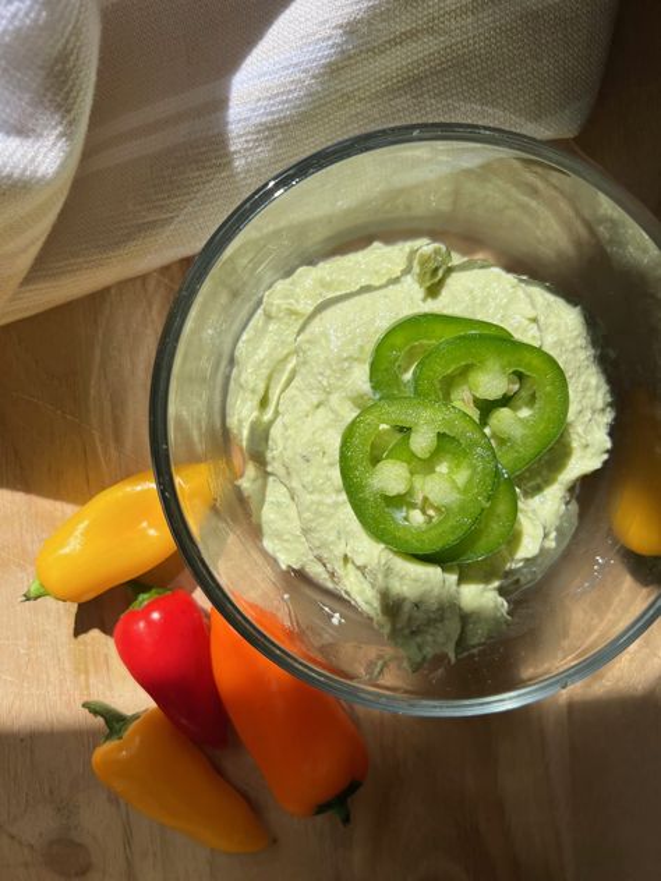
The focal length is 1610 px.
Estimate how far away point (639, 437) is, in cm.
41.6
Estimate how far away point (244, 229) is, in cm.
40.5
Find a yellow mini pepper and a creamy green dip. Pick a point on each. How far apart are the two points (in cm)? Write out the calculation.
Yellow mini pepper: at (173, 781), depth ≈ 44.4 cm
Creamy green dip: at (333, 386), depth ≈ 39.9 cm
Offset in the image plane ≈ 11.6 cm
Depth offset = 44.4 - 39.9 = 4.5 cm
Distance = sqrt(offset in the image plane^2 + depth offset^2) = sqrt(11.6^2 + 4.5^2) = 12.4 cm
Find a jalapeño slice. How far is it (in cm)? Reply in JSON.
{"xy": [417, 473], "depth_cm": 39.1}
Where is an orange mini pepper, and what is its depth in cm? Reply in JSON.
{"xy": [289, 726], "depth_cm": 43.9}
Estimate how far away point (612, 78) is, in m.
0.442
